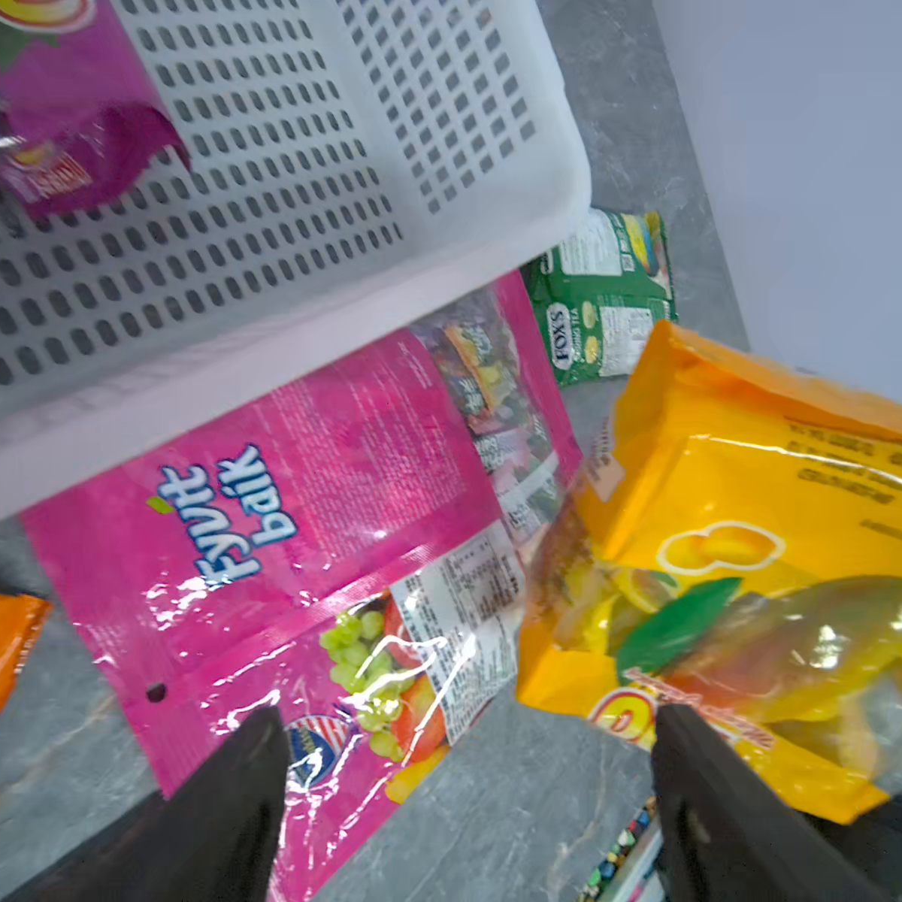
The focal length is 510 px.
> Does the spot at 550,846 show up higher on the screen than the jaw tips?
No.
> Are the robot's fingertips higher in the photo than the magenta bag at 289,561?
No.
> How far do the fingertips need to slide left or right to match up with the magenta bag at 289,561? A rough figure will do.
Lining my fingers up with the magenta bag at 289,561 takes a sideways move of 76 mm left.
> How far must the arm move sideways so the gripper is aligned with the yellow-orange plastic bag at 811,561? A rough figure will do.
Centering the tool tip on the yellow-orange plastic bag at 811,561 calls for a sideways translation of 87 mm right.
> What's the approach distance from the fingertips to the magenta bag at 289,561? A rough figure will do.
The forward distance from the fingertips along the gripper's axis to the magenta bag at 289,561 is 116 mm.
